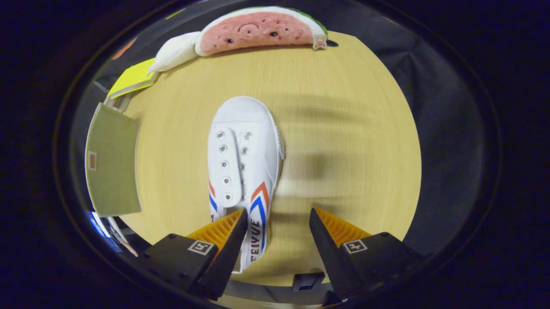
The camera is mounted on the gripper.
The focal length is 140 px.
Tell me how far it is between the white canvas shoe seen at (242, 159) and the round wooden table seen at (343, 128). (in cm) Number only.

13.5

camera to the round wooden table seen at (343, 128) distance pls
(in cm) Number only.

16.8

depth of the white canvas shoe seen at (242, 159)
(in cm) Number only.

14.2

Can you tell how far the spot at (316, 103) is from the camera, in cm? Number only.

17.7

